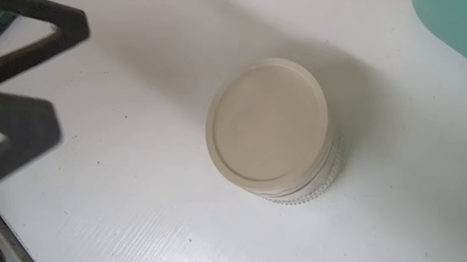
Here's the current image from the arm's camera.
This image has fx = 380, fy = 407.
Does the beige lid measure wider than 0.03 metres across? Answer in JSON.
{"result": true}
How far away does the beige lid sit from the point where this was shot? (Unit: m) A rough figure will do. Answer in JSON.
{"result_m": 0.23}
